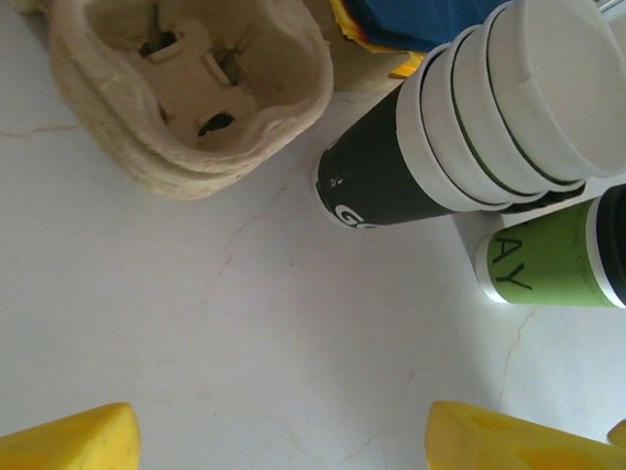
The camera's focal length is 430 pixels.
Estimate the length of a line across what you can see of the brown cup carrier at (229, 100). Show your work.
Real span ≈ 11.9 cm
Endpoints: (63, 100), (330, 100)
Apparent span = 330 − 63 = 267 px
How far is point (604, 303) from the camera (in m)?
0.292
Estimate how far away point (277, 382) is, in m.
0.265
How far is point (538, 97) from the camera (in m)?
0.158
